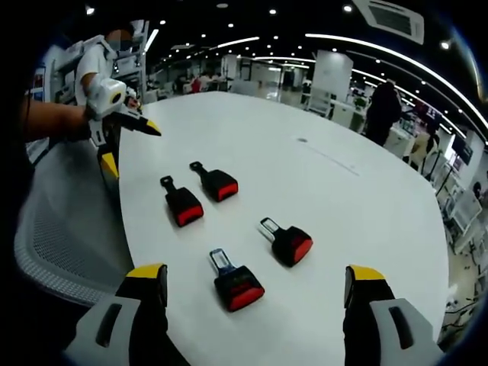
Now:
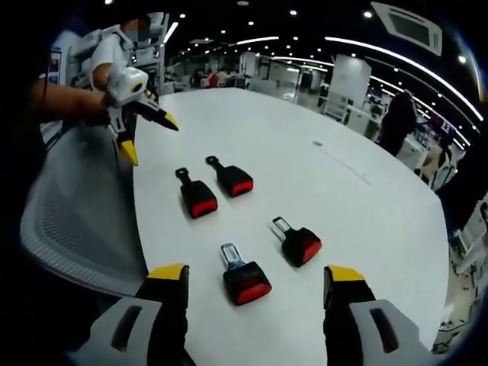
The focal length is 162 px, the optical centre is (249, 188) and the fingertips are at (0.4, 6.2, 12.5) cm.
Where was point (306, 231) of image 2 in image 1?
[296, 229]
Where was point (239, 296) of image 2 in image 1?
[232, 303]
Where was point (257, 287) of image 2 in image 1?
[249, 292]
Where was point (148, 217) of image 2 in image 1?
[136, 229]
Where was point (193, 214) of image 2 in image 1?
[179, 222]
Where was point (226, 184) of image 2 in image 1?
[211, 189]
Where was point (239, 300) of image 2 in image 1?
[232, 307]
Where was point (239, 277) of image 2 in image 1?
[230, 282]
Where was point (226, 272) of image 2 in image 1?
[216, 279]
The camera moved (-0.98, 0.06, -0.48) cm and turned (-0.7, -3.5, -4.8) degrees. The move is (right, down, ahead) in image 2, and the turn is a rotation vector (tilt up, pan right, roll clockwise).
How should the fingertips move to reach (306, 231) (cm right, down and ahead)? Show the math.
Same point in image 1: (296, 229)
Lens distortion: small
With the camera's turn undone = (296, 229) rotated by (0.7, 3.5, 4.8) degrees = (303, 232)
Shift in x = 303 - 306 = -3 px, too small to triangulate
Estimated depth: about 23.3 cm
Right of the camera: about 8.9 cm
Down from the camera: about 6.6 cm
Offset = (right, down, depth) - fingertips = (8.9, 6.6, 23.3) - (0.4, 6.2, 12.5) = (8.5, 0.4, 10.8) cm
Between the fingers? no
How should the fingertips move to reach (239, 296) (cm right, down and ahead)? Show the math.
Same point in image 1: (232, 303)
Lens distortion: too large to triangulate
Estimated depth: about 16.1 cm
Right of the camera: about -1.1 cm
Down from the camera: about 12.8 cm
Offset = (right, down, depth) - fingertips = (-1.1, 12.8, 16.1) - (0.4, 6.2, 12.5) = (-1.5, 6.6, 3.6) cm
Between the fingers? no
